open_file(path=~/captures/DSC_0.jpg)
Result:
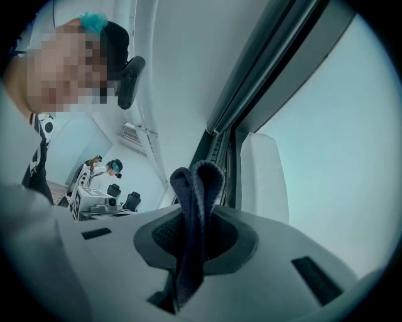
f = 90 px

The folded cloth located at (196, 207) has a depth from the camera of 3.1 in.
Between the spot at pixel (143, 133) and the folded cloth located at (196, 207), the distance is 47.9 in.
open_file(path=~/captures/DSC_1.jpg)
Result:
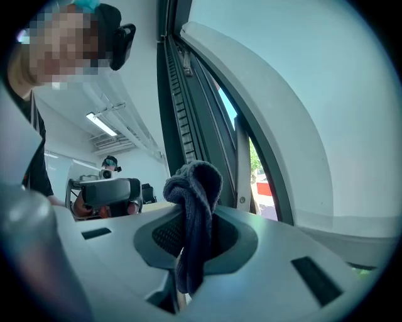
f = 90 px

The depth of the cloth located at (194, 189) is 3.1 in.
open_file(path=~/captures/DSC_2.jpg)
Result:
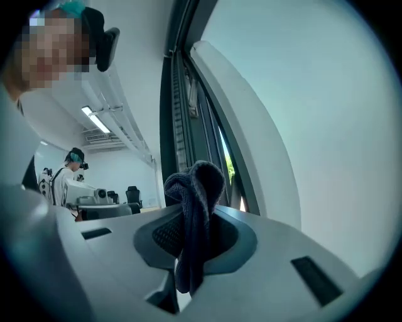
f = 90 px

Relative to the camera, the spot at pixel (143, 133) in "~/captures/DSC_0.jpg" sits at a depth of 40.3 in.
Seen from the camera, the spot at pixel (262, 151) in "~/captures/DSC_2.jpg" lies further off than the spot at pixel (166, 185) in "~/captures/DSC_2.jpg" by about 3.1 in.
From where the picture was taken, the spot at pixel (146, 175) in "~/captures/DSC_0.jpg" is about 130.9 in away.
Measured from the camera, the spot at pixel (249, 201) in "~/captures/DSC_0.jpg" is 5.5 in away.
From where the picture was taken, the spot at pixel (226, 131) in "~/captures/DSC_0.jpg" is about 8.3 in away.
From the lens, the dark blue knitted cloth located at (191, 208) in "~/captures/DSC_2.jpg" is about 3.1 in away.
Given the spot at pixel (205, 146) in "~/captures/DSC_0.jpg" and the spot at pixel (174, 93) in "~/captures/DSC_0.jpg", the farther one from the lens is the spot at pixel (174, 93) in "~/captures/DSC_0.jpg".
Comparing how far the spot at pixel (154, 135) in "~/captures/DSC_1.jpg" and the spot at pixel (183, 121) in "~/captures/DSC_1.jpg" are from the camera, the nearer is the spot at pixel (183, 121) in "~/captures/DSC_1.jpg".
